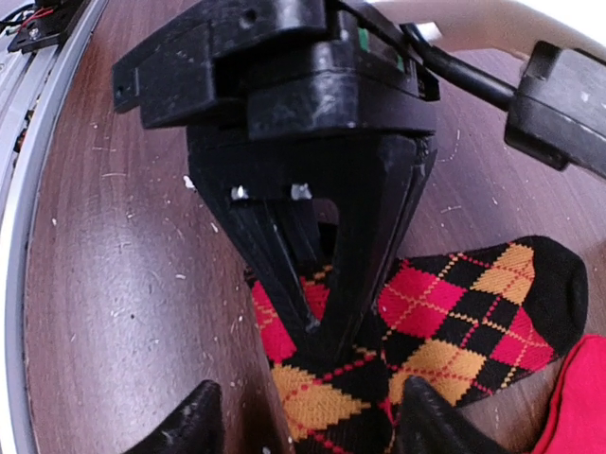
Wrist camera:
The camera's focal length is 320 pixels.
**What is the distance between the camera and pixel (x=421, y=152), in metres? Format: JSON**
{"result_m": 0.088}

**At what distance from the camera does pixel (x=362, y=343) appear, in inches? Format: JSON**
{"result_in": 4.0}

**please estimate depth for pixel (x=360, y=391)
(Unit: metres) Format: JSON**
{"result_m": 0.094}

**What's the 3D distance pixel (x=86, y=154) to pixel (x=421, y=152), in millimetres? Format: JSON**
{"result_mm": 179}

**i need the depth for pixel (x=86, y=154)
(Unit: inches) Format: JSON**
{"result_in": 6.2}

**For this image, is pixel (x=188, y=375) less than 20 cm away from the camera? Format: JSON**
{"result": true}

